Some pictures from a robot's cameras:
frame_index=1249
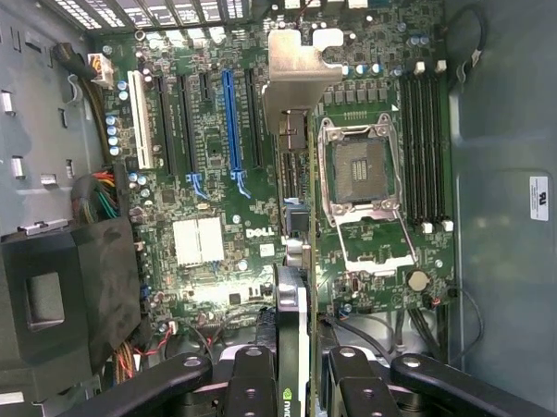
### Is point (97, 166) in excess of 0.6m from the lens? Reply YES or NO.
NO

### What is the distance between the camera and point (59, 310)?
0.219m

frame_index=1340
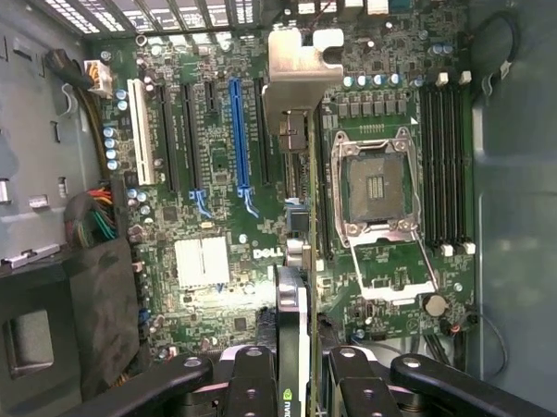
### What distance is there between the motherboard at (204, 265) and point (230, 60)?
0.178m

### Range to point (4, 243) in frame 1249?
0.195m

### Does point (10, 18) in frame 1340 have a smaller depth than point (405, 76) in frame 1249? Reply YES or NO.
YES

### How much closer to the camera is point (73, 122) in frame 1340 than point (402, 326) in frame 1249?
0.108m

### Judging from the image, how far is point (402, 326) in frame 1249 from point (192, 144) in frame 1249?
0.285m

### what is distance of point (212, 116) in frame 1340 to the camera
0.313m

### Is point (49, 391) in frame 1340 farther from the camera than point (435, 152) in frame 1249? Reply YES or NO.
NO

